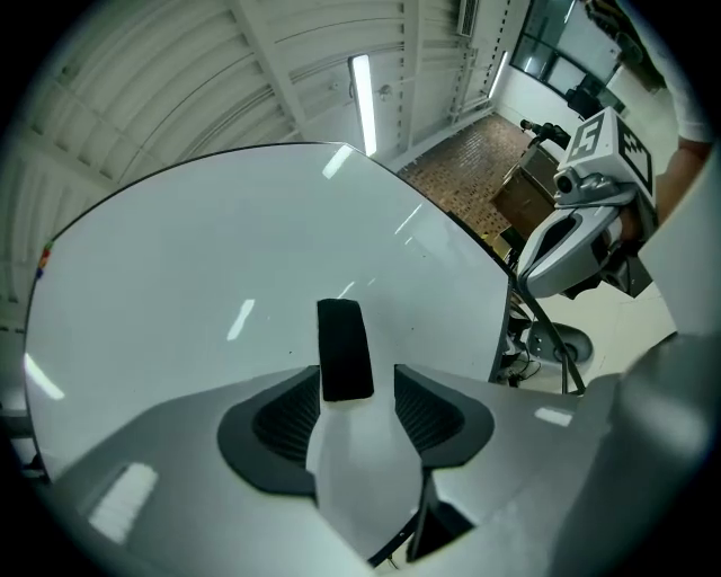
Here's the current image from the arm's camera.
Q: how far is the spot at (370, 150) from the spot at (302, 360) in real life
A: 2526 millimeters
Q: how far is the spot at (332, 246) from the spot at (471, 245) in real life
A: 457 millimeters
Q: how far is the spot at (272, 219) from the spot at (416, 230) in real life
A: 330 millimeters
Q: Give me the depth of the spot at (302, 360).
A: 180 millimeters
Q: Tell me how far into the scene the spot at (471, 245) sits, measured from the camera.
A: 489 millimeters
Q: Distance of the spot at (272, 219) from the lens?
A: 276 millimeters
